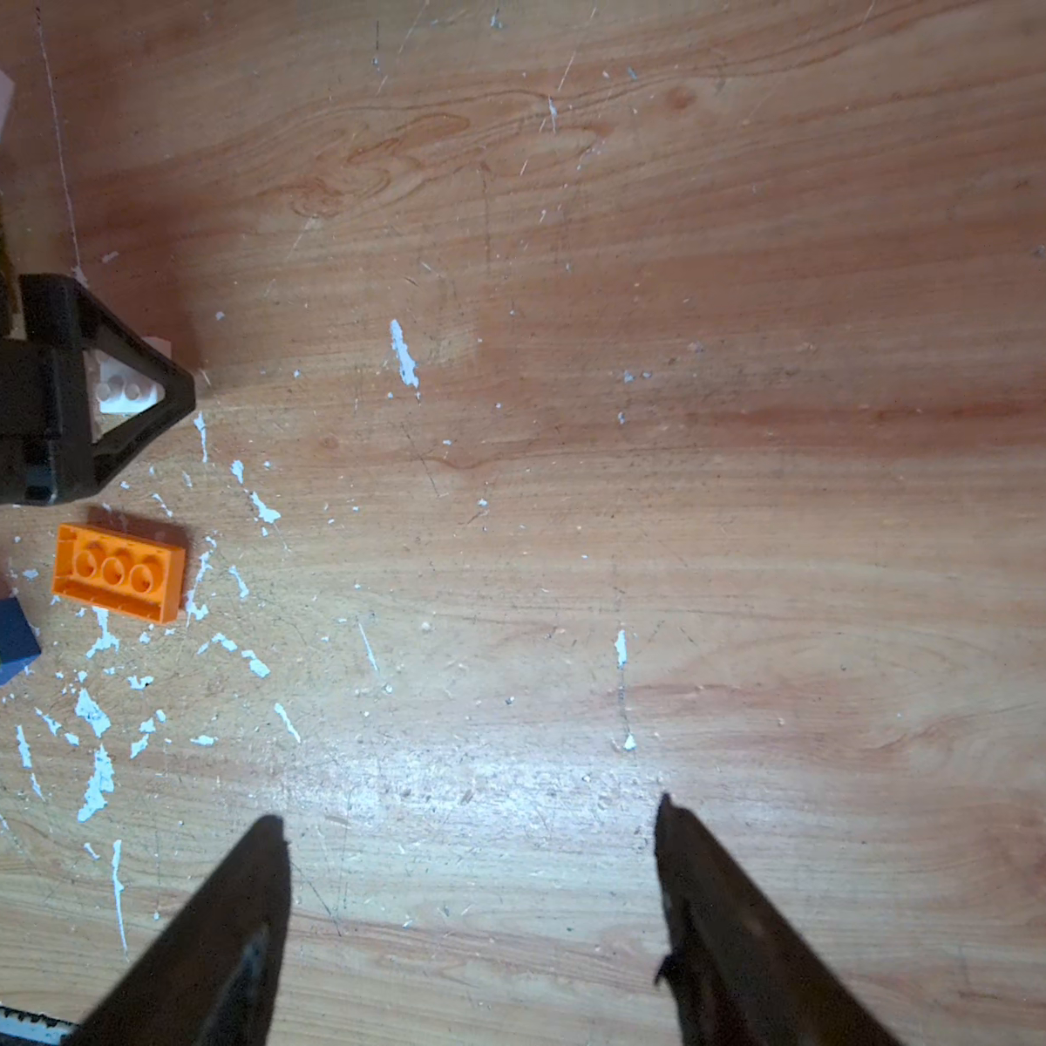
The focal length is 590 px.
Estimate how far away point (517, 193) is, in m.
0.232
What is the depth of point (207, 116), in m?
0.268
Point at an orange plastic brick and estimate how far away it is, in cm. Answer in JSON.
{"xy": [116, 572], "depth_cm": 27.4}
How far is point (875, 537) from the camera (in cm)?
20.2
